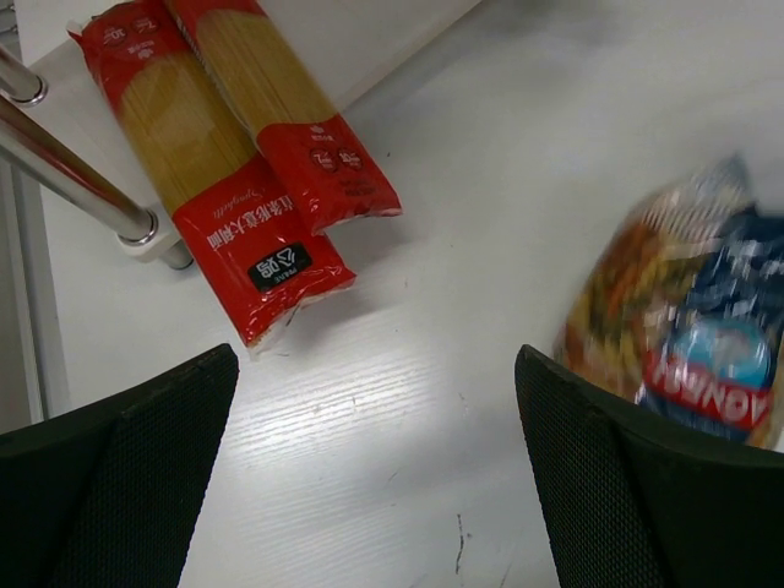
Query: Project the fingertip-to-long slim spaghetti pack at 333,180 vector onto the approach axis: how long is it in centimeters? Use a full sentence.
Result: Depth-wise, along the approach, the long slim spaghetti pack at 333,180 lies in front of the fingers by 16.8 cm.
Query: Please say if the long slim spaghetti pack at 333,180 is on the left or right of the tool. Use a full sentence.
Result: From the hand's current position, the long slim spaghetti pack at 333,180 is to the left.
